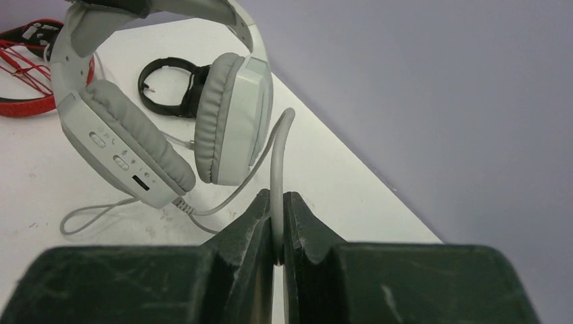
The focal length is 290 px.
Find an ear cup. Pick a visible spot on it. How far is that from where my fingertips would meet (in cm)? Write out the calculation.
Where the fingertips would meet: pixel (278, 197), depth: about 14.9 cm
Ear cup: pixel (217, 88), depth: about 23.0 cm
Forward = object depth - fingertip depth = 23.0 - 14.9 = 8.1 cm
Right of the fingertips: about -4.9 cm
Down from the fingertips: about -7.6 cm
Distance = sqrt(forward^2 + right^2 + down^2) = sqrt(8.1^2 + (-4.9)^2 + (-7.6)^2) = 12.1 cm
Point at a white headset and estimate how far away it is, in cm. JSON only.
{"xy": [116, 138], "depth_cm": 20.5}
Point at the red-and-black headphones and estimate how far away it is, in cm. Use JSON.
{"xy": [34, 35], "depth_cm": 51.6}
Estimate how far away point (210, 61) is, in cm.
72.8
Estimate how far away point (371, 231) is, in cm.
61.0
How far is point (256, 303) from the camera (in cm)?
7.6
